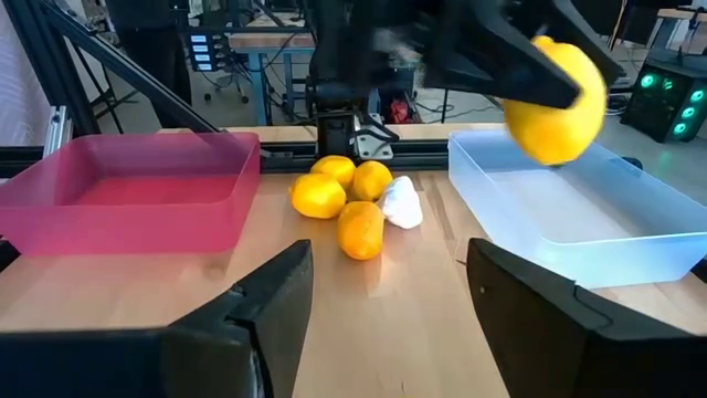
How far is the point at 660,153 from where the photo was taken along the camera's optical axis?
2773 mm

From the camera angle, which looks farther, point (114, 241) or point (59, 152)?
point (59, 152)

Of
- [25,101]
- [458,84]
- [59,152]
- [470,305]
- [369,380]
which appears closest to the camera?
[458,84]

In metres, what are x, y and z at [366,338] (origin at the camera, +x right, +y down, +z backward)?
(0.012, 0.118, -0.299)

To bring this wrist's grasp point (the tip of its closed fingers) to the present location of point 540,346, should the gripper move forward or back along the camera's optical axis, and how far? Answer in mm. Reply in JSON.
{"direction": "back", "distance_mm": 40}

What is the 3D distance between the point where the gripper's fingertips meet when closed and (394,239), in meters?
0.305

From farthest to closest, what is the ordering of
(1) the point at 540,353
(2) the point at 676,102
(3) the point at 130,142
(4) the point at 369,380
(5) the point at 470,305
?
(2) the point at 676,102
(3) the point at 130,142
(5) the point at 470,305
(4) the point at 369,380
(1) the point at 540,353

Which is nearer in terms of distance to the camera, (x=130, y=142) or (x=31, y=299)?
(x=31, y=299)

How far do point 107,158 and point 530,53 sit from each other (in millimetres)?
551

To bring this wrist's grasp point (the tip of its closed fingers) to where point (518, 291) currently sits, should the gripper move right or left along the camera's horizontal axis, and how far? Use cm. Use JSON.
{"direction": "right", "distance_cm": 2.5}

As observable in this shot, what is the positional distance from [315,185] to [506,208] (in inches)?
8.37

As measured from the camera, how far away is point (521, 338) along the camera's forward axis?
0.249 feet

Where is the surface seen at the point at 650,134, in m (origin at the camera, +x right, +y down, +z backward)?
(2.538, -0.537, -3.030)

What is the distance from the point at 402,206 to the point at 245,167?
19.0 cm

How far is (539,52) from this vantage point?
0.566 feet

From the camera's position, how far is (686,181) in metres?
2.379

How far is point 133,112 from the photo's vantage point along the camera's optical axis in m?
2.959

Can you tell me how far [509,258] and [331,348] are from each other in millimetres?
235

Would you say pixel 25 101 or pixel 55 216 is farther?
pixel 25 101

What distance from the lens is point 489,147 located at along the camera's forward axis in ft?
1.773

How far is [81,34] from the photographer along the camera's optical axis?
0.436 metres

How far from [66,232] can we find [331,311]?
0.282 meters

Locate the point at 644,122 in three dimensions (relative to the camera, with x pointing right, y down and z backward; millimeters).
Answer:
(2516, -648, -3062)

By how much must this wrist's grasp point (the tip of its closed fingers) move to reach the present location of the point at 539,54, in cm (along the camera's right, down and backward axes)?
(8.0, -8.7, -6.3)

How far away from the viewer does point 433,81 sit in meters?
0.202

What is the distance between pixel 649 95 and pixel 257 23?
3.254 m

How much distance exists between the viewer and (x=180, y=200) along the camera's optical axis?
1.567ft
